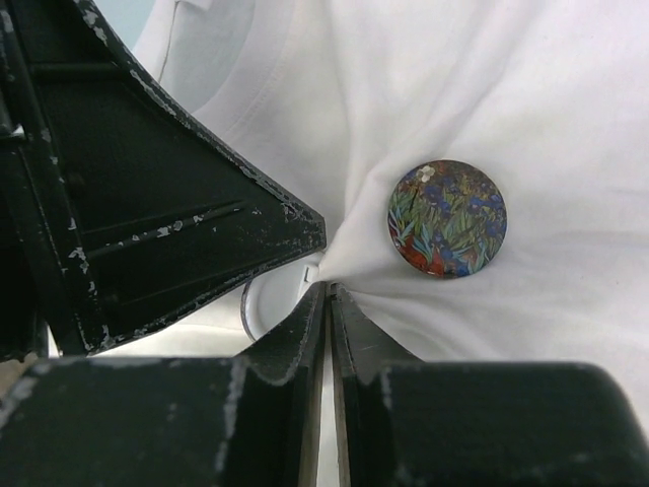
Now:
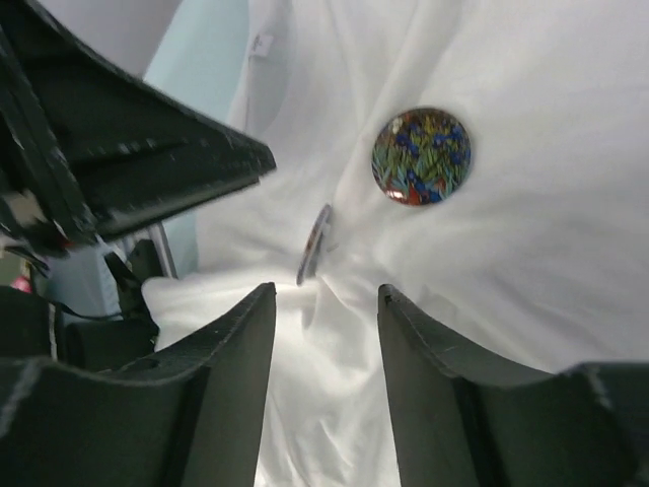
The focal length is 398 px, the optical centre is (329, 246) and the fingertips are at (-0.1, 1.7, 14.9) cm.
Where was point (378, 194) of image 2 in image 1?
[390, 251]
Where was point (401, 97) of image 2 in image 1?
[436, 144]
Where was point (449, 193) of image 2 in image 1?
[479, 268]
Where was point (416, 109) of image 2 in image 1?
[452, 161]
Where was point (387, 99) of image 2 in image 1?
[419, 143]
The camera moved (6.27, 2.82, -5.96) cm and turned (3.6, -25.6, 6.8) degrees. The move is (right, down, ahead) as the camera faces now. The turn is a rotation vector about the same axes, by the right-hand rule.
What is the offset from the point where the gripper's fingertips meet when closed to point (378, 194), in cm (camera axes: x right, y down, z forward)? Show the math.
In image 1: (390, 251)
Lens distortion: small
With the camera's turn undone = (390, 251) rotated by (-3.6, 25.6, -6.8) degrees = (603, 259)
Disparity in x = 603 − 378 = 225 px
Pixels from centre = 603 − 329 = 274 px
Depth = (focal length × move right − pixels from centre × move ahead) ÷ disparity = (398 × 6.27 − 274 × (-5.96)) ÷ 225 = (2495.46 − (-1633.04)) ÷ 225 = 4128.5 ÷ 225 = 18.3 cm
Right of the camera = (x − centre x) × depth ÷ focal length = (378 − 329) × 18.3 ÷ 398 = 2.3 cm
Down from the camera = (y − centre y) × depth ÷ focal length = (194 − 246) × 18.3 ÷ 398 = -2.4 cm
From the fingertips = (right, down, depth) − fingertips = (2.3, -2.4, 18.3) − (-0.1, 1.7, 14.9) = (2.4, -4.1, 3.4) cm
Would closing now pinch that exact spot? no
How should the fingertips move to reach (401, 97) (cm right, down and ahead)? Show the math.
In image 1: (436, 144)
Lens distortion: small
With the camera's turn undone = (436, 144) rotated by (-3.6, 25.6, -6.8) degrees = (649, 121)
Disparity in x = 649 − 401 = 248 px
Pixels from centre = 649 − 329 = 320 px
Depth = (focal length × move right − pixels from centre × move ahead) ÷ disparity = (398 × 6.27 − 320 × (-5.96)) ÷ 248 = (2495.46 − (-1907.2)) ÷ 248 = 4402.66 ÷ 248 = 17.8 cm
Right of the camera = (x − centre x) × depth ÷ focal length = (401 − 329) × 17.8 ÷ 398 = 3.2 cm
Down from the camera = (y − centre y) × depth ÷ focal length = (97 − 246) × 17.8 ÷ 398 = -6.7 cm
From the fingertips = (right, down, depth) − fingertips = (3.2, -6.7, 17.8) − (-0.1, 1.7, 14.9) = (3.3, -8.4, 2.9) cm
Would closing now pinch that exact spot? no
